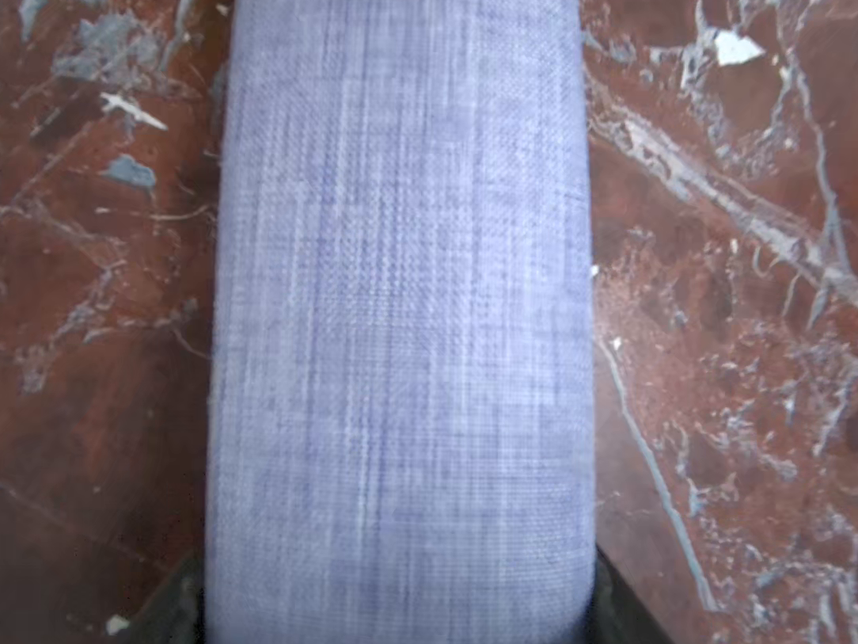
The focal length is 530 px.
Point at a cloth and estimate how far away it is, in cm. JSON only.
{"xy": [404, 483], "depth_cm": 6.9}
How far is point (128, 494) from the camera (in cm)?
9.8
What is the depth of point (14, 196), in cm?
9.9
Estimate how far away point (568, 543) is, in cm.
7.5
